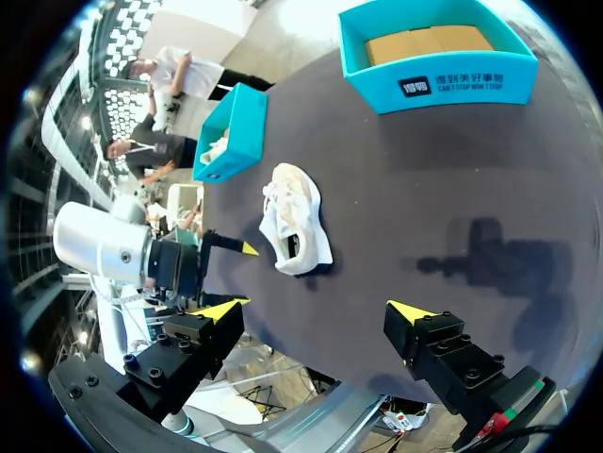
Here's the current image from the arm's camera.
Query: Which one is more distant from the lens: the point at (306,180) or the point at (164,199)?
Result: the point at (164,199)
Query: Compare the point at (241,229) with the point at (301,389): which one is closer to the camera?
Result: the point at (241,229)
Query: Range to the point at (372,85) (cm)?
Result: roughly 27.2 centimeters
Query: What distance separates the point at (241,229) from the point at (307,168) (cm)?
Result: roughly 35.6 centimeters
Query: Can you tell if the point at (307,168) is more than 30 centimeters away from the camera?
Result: yes
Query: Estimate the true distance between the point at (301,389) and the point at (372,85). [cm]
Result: roughly 229.9 centimeters
